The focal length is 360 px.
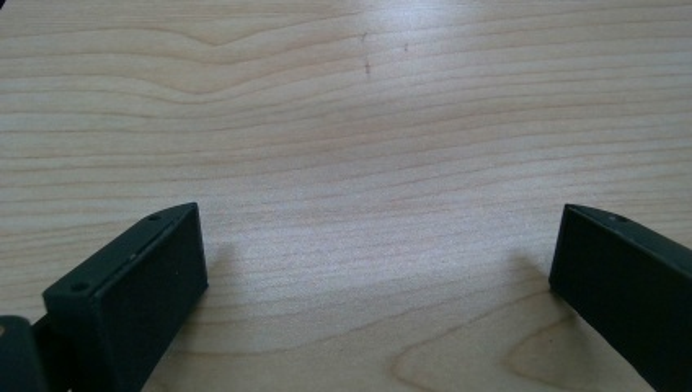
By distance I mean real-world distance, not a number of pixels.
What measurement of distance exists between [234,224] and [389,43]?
0.09 m

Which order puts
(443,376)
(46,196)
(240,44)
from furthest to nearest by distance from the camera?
(240,44) → (46,196) → (443,376)

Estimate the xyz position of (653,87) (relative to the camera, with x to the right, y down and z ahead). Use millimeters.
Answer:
(114, -40, 130)

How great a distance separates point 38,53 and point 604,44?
0.22 metres

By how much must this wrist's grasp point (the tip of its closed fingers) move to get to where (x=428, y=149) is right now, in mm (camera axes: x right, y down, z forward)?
(18, -23, 5)

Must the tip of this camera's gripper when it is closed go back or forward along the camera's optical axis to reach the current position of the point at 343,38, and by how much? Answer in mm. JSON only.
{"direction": "forward", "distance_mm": 28}

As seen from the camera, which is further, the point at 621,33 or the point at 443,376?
the point at 621,33

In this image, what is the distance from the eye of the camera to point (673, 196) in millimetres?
111

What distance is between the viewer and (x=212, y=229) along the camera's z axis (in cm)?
10.6

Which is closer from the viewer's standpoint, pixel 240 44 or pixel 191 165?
pixel 191 165

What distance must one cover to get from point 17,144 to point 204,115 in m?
0.06

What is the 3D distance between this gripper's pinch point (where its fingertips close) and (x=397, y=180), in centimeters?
1.4

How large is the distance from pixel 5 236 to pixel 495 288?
14.4 centimetres

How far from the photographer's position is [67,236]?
0.10 m

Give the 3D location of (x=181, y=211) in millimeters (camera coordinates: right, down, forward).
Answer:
(-37, 3, 79)

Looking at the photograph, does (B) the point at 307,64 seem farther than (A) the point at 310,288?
Yes

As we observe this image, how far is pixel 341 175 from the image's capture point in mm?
114

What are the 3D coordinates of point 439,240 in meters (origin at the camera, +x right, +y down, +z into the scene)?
(0.028, 0.013, 0.105)

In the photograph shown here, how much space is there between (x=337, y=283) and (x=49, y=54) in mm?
144

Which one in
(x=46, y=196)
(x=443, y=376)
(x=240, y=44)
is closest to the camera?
(x=443, y=376)

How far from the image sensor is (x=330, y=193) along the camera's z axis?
0.11 meters

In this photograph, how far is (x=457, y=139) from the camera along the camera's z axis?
0.395 ft

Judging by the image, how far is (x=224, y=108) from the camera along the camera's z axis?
0.13 metres

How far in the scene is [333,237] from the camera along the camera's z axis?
10.5 cm

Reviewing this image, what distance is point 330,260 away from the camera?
10.2 centimetres

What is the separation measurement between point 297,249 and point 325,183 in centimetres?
2.3

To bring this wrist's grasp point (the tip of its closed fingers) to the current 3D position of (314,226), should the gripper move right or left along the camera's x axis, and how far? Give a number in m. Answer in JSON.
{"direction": "left", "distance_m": 0.019}
